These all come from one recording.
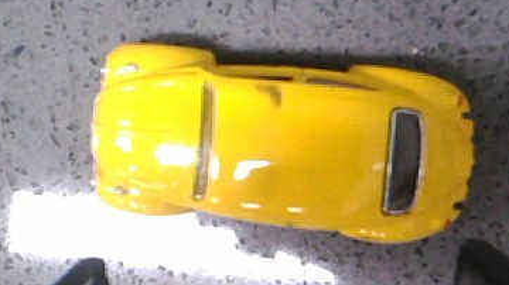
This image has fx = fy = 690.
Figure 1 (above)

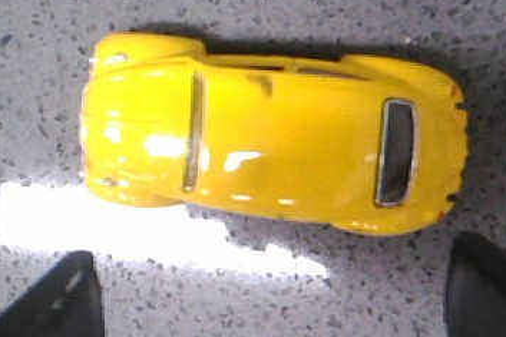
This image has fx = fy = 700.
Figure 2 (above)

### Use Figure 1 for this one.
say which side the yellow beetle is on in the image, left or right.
right

